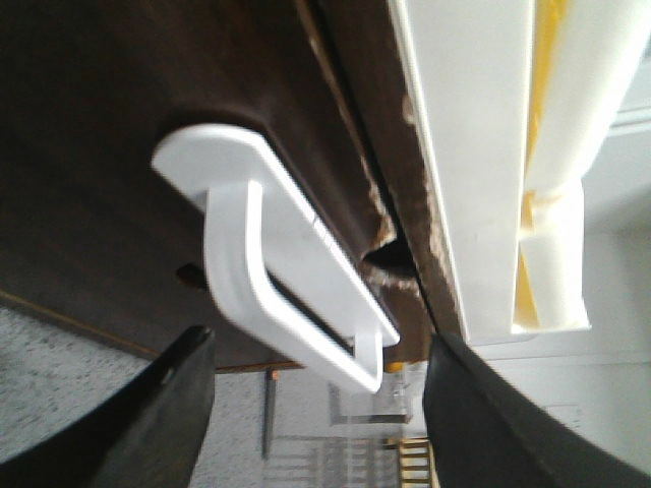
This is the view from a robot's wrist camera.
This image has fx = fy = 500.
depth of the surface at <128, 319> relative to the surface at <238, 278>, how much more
10.6 cm

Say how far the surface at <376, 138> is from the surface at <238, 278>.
4.8 cm

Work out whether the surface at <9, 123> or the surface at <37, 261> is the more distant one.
the surface at <37, 261>

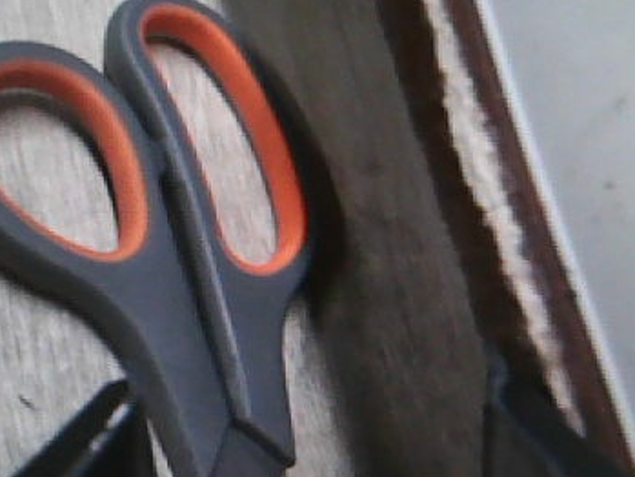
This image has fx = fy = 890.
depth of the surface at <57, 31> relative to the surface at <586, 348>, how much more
6.6 cm

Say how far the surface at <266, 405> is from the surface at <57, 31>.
9.0 cm

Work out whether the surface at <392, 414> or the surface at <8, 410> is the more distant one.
the surface at <392, 414>

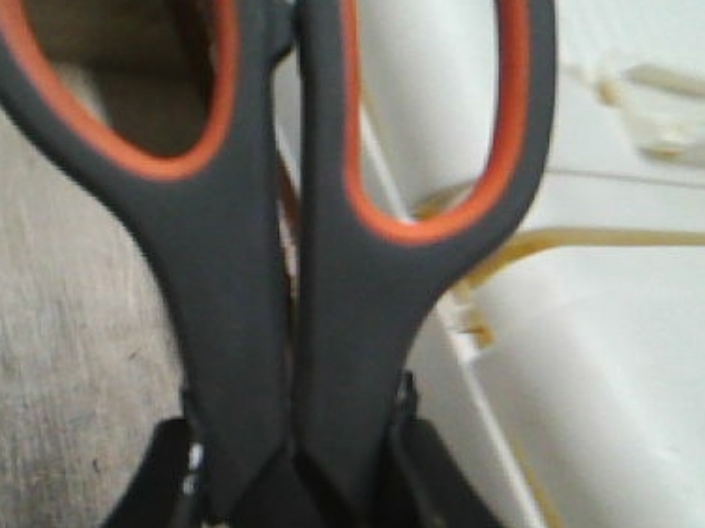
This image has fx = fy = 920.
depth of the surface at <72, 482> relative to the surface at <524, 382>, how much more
5.4 cm

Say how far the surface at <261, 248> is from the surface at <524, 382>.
9.0 cm

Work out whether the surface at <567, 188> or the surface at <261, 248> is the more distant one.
the surface at <567, 188>

